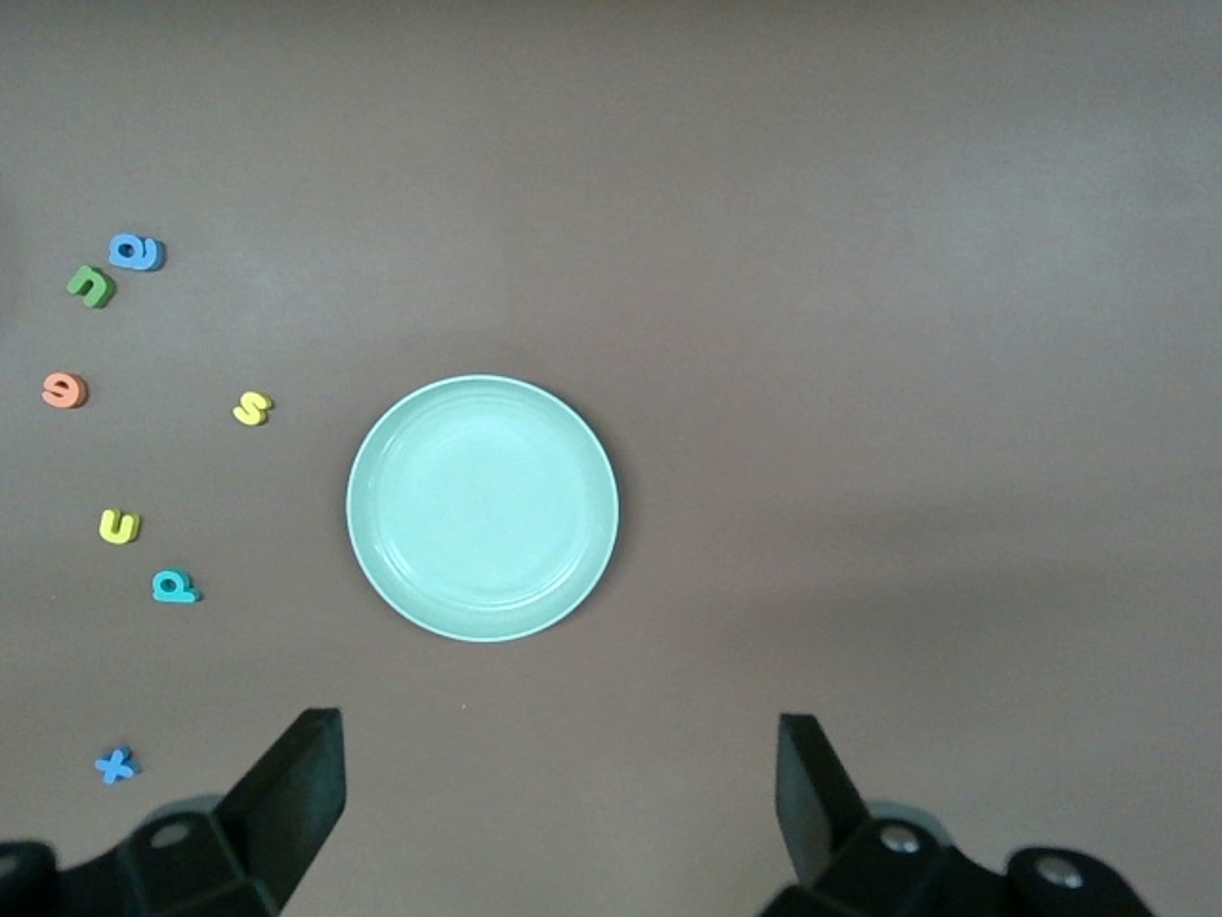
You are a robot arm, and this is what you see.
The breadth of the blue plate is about 7.8 inches.
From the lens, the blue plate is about 22.0 inches away.
